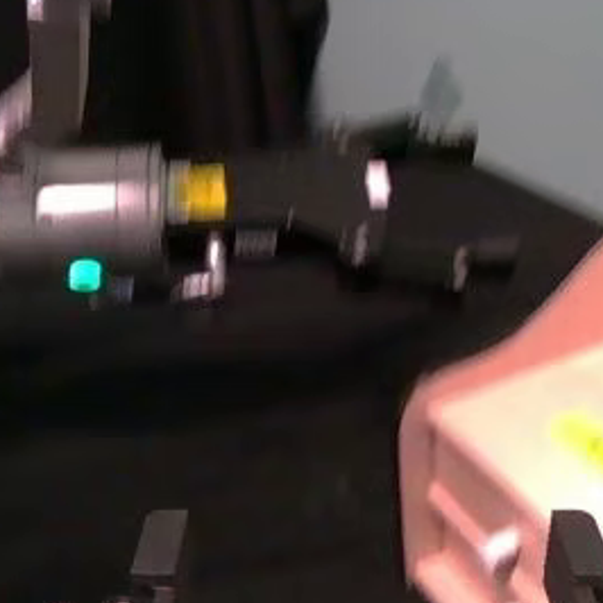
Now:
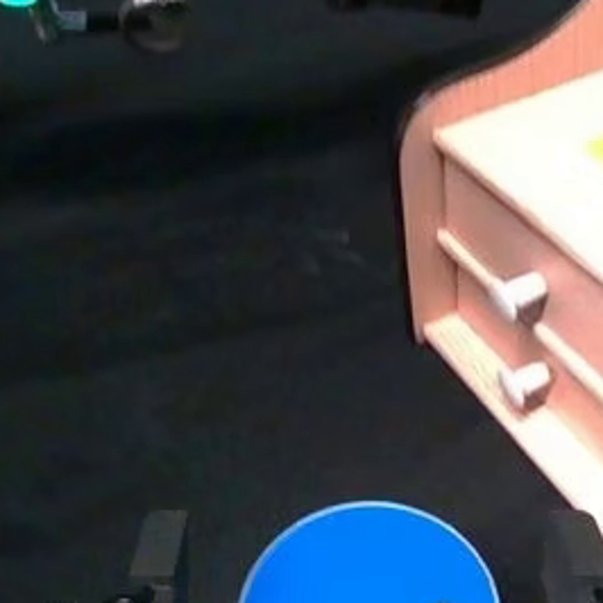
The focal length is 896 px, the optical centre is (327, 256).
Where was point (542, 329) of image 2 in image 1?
[516, 580]
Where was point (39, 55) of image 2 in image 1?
[64, 298]
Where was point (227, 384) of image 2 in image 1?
out of view
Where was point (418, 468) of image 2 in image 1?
out of view
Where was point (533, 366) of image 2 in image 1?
out of view
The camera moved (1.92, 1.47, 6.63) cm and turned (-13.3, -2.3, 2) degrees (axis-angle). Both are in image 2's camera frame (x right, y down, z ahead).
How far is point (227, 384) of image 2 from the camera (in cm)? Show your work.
Same point in image 1: out of view, so can't triangulate
Depth by eye ≈ 31.1 cm
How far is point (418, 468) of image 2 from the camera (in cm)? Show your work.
Same point in image 1: out of view, so can't triangulate
Depth by eye ≈ 27.5 cm
